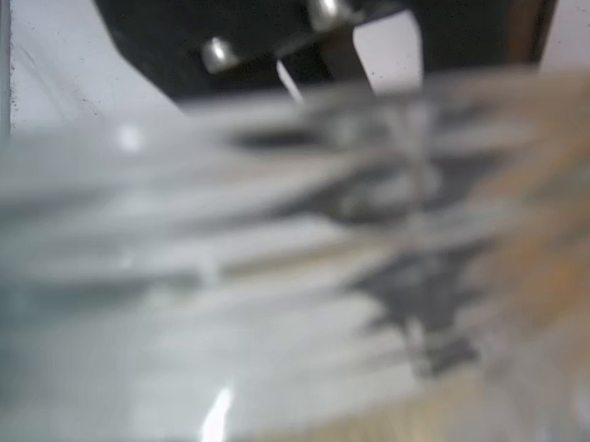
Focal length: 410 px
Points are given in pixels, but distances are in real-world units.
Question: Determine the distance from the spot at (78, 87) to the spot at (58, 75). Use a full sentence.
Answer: The distance from the spot at (78, 87) to the spot at (58, 75) is 1.7 cm.

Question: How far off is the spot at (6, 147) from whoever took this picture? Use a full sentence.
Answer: The spot at (6, 147) has a depth from the camera of 30.1 cm.

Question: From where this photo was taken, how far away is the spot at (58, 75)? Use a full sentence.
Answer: As far as I can tell, the spot at (58, 75) is 31.9 cm from the camera.

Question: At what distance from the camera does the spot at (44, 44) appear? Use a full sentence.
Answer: The image puts the spot at (44, 44) at a depth of 33.1 cm.

